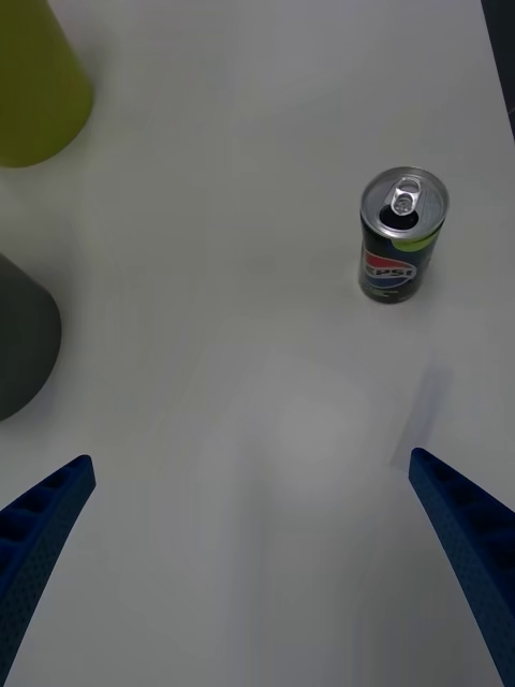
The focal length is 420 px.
> For a two-finger grasp, how wide is the can?
Probably around 4.7cm.
> I want to know how far the can is from the camera.
Roughly 25.1cm.
